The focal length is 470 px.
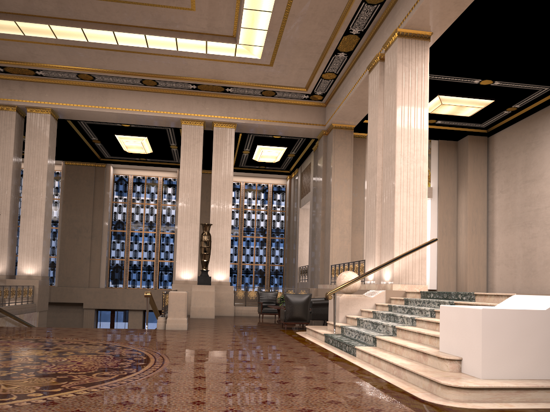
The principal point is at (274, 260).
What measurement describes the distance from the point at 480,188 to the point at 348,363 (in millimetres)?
12328

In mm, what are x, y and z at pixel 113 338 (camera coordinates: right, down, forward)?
(-2741, 1335, 8035)

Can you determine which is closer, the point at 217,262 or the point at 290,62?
the point at 290,62

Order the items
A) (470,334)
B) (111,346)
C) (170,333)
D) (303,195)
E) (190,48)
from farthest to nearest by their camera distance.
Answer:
(303,195)
(190,48)
(170,333)
(111,346)
(470,334)

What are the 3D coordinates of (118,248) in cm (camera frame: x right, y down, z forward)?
(-731, -54, 2208)

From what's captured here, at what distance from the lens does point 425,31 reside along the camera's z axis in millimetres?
9812

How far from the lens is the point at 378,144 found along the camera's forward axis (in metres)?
10.7

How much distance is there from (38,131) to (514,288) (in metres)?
15.6

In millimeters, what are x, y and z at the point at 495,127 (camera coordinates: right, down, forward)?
(7290, -4398, 15646)

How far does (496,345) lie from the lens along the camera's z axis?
14.7ft

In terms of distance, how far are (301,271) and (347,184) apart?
19.5 ft

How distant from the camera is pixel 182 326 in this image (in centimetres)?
994

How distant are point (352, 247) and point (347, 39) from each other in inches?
262

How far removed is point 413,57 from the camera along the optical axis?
9.80m

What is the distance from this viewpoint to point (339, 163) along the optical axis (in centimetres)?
1542

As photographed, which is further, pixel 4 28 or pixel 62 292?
pixel 62 292

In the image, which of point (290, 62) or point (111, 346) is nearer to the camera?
point (111, 346)

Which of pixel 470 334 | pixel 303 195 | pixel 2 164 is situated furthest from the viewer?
pixel 303 195

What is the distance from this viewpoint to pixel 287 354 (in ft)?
22.3

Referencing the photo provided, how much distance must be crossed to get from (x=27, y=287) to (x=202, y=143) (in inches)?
276

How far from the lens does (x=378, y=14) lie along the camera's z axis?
10.7 m

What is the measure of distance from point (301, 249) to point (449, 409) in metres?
16.9

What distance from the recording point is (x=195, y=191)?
15.4 m
